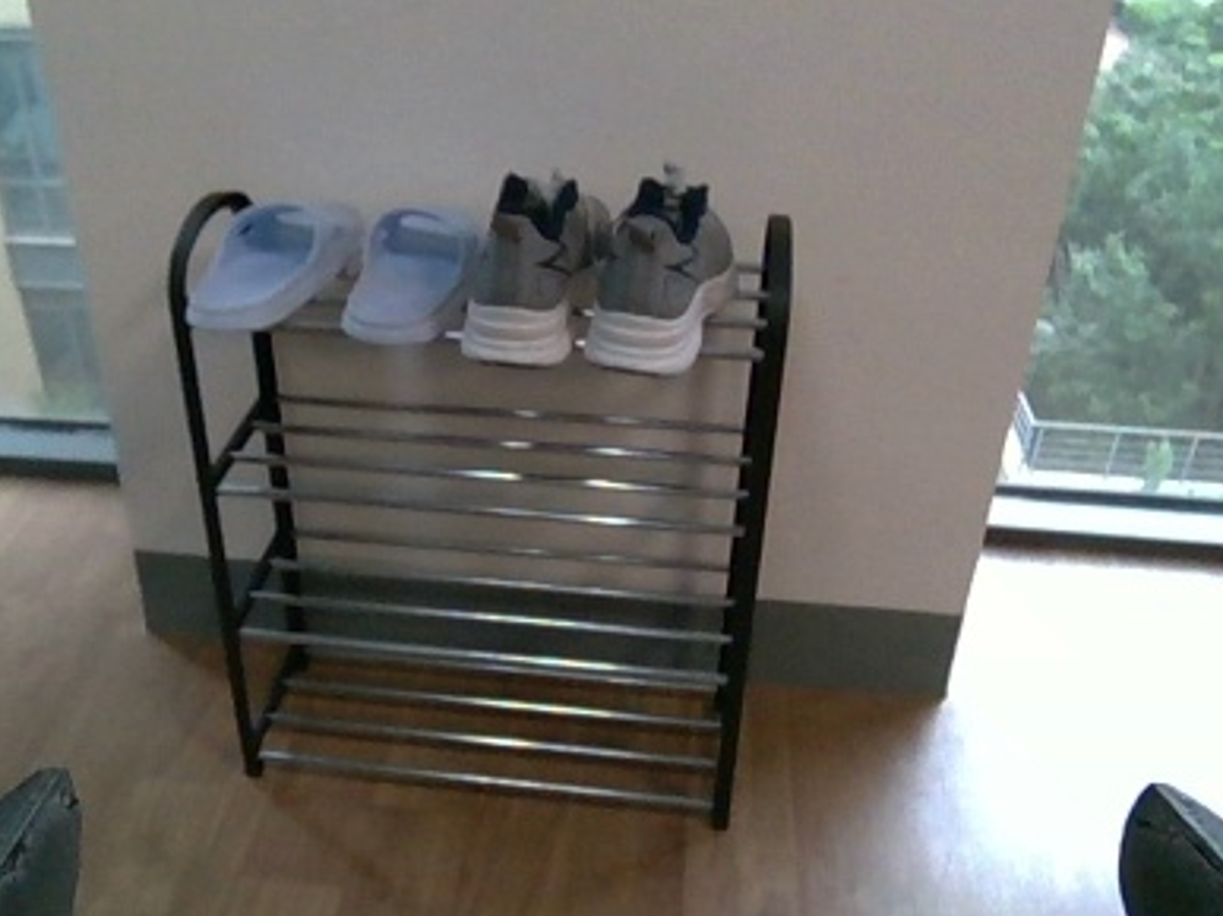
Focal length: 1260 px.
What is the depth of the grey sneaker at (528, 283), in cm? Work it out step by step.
Actual span ~ 15.4 cm
Edge pixels: (499, 360), (568, 181)
Span in pixels = sqrt((568 - 499)**2 + (360 - 181)**2) = 192 px
Depth = focal length * actual span / span in pixels = 1260 * 15.4 / 192 = 101.1 cm
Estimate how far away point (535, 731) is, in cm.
133.9
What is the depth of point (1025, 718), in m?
1.364
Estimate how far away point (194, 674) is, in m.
1.445
